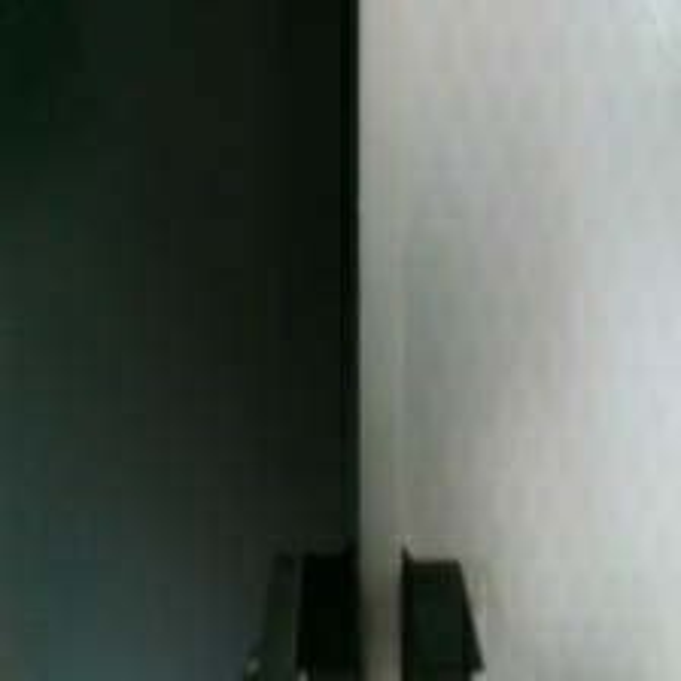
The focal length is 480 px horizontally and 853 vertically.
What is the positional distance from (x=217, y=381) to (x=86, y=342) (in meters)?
0.029

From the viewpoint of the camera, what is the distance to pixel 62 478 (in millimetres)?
111

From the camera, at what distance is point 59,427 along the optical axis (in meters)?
0.109

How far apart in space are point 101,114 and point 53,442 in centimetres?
4.4

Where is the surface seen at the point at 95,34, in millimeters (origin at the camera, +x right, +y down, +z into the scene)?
(-51, -35, 99)

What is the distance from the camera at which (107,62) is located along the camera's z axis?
9.9 centimetres

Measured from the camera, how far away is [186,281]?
0.342ft

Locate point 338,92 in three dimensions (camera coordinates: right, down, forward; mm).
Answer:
(-1, -28, 98)

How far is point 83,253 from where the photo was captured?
0.342 feet

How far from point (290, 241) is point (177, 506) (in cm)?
4.4

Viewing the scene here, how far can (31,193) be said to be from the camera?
10.3cm

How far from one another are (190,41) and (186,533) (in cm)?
6.1

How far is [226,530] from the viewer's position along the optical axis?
0.111m

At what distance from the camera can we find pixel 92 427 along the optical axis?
10.9 cm

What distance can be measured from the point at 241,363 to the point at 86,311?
1.36 inches

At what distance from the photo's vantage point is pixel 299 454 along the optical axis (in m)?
0.108

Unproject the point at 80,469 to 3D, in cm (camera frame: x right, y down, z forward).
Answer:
(-6.1, 1.7, 11.0)
